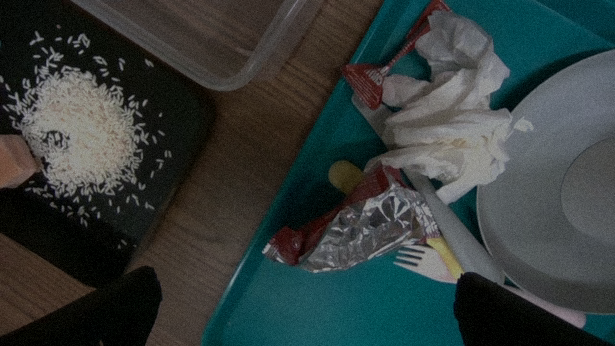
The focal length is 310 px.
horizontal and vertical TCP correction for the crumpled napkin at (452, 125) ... Right by 8 cm, up by 2 cm
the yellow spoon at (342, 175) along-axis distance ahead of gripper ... 15 cm
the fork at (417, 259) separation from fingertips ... 18 cm
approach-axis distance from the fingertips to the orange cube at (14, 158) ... 16 cm
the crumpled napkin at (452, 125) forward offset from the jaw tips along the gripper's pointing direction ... 10 cm
